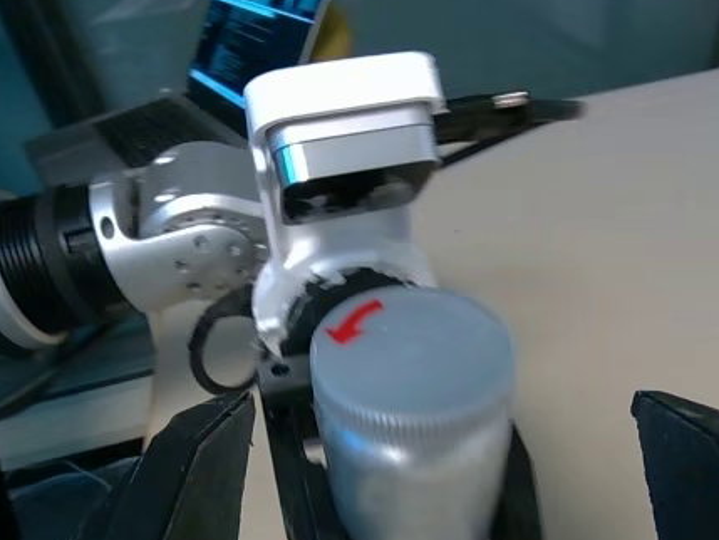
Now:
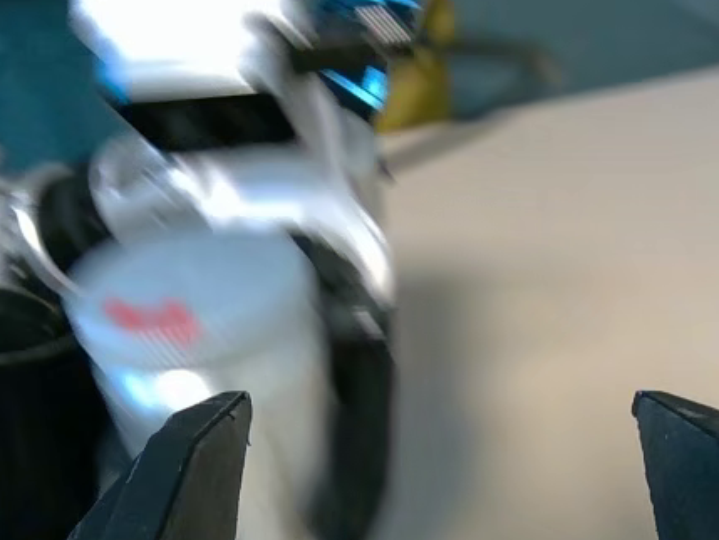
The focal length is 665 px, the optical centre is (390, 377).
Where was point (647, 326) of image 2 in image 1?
[582, 347]
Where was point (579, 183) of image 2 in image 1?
[495, 202]
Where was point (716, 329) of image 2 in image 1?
[649, 348]
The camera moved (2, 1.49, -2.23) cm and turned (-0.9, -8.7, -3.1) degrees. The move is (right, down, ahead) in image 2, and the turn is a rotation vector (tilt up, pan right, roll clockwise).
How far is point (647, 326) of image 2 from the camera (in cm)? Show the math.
Same point in image 1: (582, 347)
Lens distortion: small
Corrected for the turn = (582, 347) rotated by (0.9, 8.7, 3.1) degrees = (699, 348)
Parallax in x = 699 - 647 = 52 px
Pixels from centre = 699 - 390 = 309 px
Depth = (focal length × move right - pixels from centre × move ahead) / parallax = (665 × 2 - 309 × (-2.23)) / 52 = (1330 - (-689.07)) / 52 = 2019.07 / 52 = 38.8 cm
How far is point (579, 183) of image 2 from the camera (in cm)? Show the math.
Same point in image 1: (495, 202)
Lens distortion: small
Corrected for the turn = (495, 202) rotated by (0.9, 8.7, 3.1) degrees = (613, 193)
Parallax in x = 613 - 579 = 34 px
Pixels from centre = 613 - 390 = 223 px
Depth = (focal length × move right - pixels from centre × move ahead) / parallax = (665 × 2 - 223 × (-2.23)) / 34 = (1330 - (-497.29)) / 34 = 1827.29 / 34 = 53.7 cm
